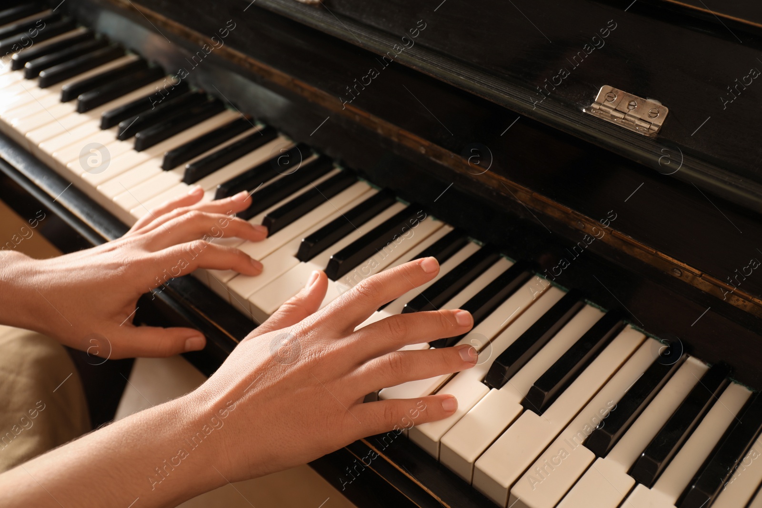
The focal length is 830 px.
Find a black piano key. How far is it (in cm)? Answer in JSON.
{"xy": [680, 425], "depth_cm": 47.4}
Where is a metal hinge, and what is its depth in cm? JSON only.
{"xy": [628, 110], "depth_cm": 47.6}
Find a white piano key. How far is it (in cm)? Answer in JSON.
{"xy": [513, 391], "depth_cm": 49.4}
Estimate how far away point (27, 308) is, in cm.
56.8
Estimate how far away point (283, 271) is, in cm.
57.5
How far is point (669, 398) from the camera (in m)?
0.493
